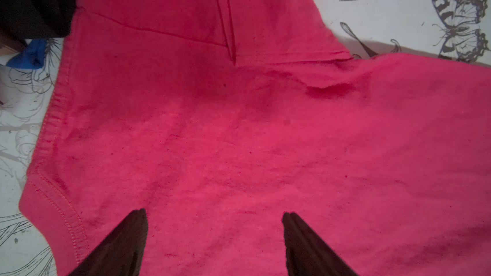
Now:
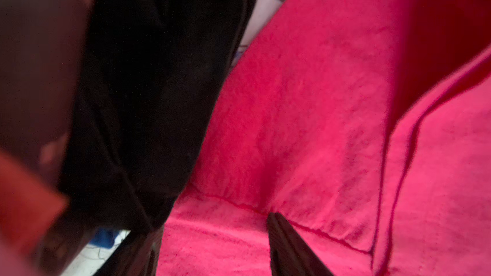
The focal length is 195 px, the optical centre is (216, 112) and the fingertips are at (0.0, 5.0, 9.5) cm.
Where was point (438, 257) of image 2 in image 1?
[263, 27]
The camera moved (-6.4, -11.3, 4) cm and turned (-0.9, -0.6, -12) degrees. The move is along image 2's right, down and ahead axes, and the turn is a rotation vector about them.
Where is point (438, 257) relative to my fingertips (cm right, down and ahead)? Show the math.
In image 1: (263, 27)
Lens distortion: small
Without the rotation = (263, 27) rotated by (0.9, 0.6, 12) degrees = (283, 35)
Parallax in y = 35 - 257 = -222 px
Pixels from centre = 35 - 112 = -77 px
Depth = (focal length · move down - pixels from centre · move ahead) / parallax = (195 · (-11.3) - (-77) · 4) / (-222) = (-2203.5 - (-308)) / (-222) = -1895.5 / (-222) = 8.5 cm
Right of the camera ≈ 9.7 cm
Down from the camera ≈ 6.0 cm
Offset = (right, down, depth) - fingertips = (9.7, 6.0, 8.5) - (0.0, 5.0, 9.5) = (9.7, 1.0, -1.0) cm
If I closed now, would that point be between the fingertips? no
